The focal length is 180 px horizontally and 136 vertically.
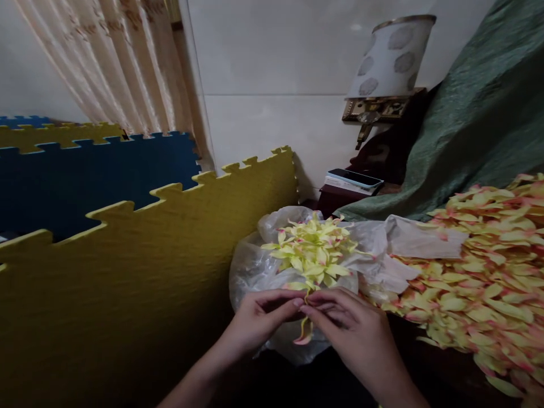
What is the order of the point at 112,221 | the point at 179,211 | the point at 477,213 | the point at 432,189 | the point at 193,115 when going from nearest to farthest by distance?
1. the point at 112,221
2. the point at 179,211
3. the point at 477,213
4. the point at 432,189
5. the point at 193,115

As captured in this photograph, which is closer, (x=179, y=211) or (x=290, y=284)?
(x=179, y=211)

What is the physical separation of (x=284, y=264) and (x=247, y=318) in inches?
7.36

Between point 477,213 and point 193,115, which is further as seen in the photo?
point 193,115

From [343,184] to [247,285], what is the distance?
45.3 centimetres

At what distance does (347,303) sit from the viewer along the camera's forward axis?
8.02 inches

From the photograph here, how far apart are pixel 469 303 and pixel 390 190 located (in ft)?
1.14

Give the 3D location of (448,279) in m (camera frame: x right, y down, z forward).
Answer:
(0.331, 0.187, 0.340)

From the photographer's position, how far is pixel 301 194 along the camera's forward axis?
802mm

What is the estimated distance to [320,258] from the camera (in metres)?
0.35

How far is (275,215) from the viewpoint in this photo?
0.47 meters

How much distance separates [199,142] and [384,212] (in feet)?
3.04

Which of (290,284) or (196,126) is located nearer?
(290,284)

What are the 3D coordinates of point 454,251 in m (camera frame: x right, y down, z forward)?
(0.308, 0.107, 0.308)

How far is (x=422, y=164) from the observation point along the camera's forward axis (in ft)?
1.29

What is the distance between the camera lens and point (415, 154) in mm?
407

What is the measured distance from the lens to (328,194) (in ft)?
1.90

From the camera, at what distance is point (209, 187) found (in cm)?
34.6

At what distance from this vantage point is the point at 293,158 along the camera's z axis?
0.71 m

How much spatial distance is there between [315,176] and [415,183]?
34.8cm

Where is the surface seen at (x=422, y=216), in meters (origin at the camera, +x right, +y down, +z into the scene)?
(0.377, 0.041, 0.458)

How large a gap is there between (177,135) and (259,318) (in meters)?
0.94

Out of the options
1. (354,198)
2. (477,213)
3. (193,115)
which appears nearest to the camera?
(477,213)
